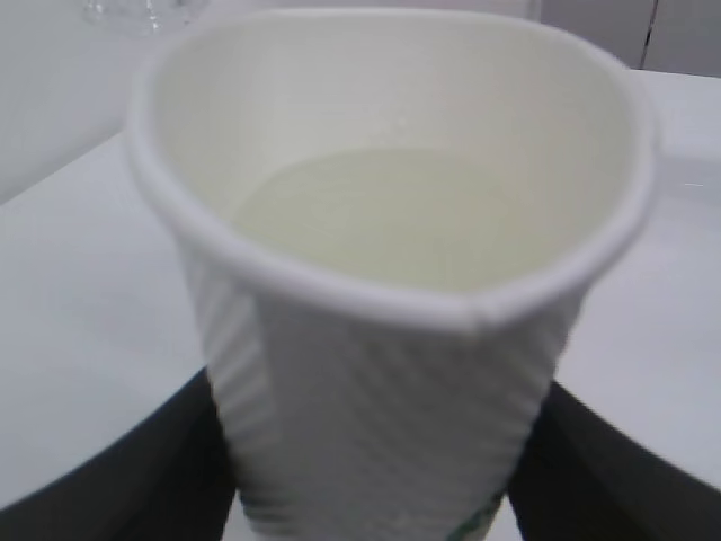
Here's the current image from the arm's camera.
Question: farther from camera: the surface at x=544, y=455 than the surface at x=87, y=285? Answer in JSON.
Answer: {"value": false}

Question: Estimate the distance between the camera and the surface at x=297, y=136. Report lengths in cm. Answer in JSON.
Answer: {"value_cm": 12.4}

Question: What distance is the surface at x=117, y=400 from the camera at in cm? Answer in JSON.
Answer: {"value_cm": 28.3}

